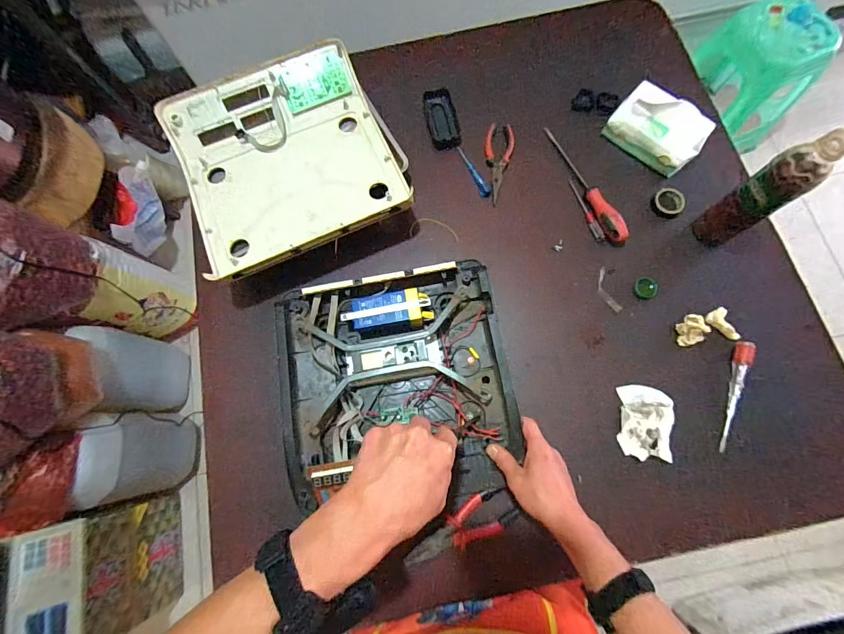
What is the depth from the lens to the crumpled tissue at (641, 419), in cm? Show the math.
Opposite edges: (641, 385), (641, 462)
True size parallel to the image plane ~ 11.1 cm
Size in the image = 462 - 385 = 77 px
Focal length ~ 380 px
Depth = focal length * true size / size in the image = 380 * 11.1 / 77 = 54.8 cm
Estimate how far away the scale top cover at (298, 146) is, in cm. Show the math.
Opposite edges: (195, 216), (398, 143)
True size parallel to the image plane ~ 35.9 cm
Size in the image = sqrt((398 - 195)**2 + (216 - 143)**2) = 216 px
Depth = focal length * true size / size in the image = 380 * 35.9 / 216 = 63.2 cm
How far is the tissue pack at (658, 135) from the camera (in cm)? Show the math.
Opposite edges: (621, 102), (698, 154)
True size parallel to the image plane ~ 15.7 cm
Size in the image = sqrt((698 - 621)**2 + (154 - 102)**2) = 93 px
Depth = focal length * true size / size in the image = 380 * 15.7 / 93 = 64.2 cm
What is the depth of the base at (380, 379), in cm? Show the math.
Opposite edges: (450, 261), (450, 506)
True size parallel to the image plane ~ 35.6 cm
Size in the image = 506 - 261 = 245 px
Depth = focal length * true size / size in the image = 380 * 35.6 / 245 = 55.2 cm
